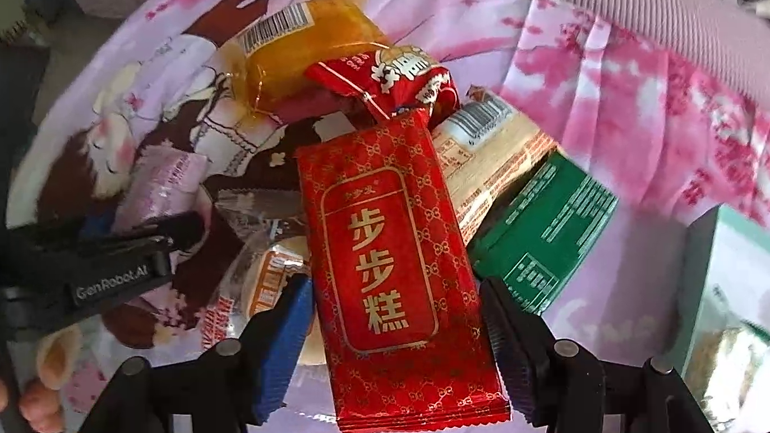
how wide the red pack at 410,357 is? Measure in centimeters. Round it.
About 5 centimeters
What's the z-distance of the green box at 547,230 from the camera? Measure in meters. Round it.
About 0.14 meters
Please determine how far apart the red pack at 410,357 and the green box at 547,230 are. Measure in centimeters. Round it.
About 8 centimeters
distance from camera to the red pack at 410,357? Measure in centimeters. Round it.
About 9 centimeters
